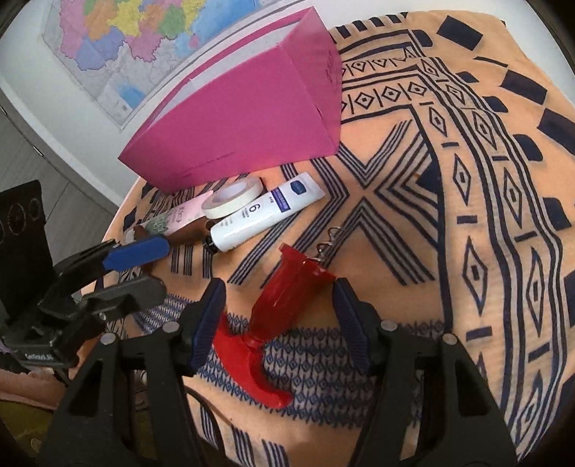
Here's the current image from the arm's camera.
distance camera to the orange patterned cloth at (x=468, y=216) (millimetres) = 100
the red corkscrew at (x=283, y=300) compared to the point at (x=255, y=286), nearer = red corkscrew at (x=283, y=300)
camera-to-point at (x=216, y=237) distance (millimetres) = 170
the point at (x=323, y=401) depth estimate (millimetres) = 92
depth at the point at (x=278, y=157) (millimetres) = 202
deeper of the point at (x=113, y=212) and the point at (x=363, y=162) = point at (x=113, y=212)
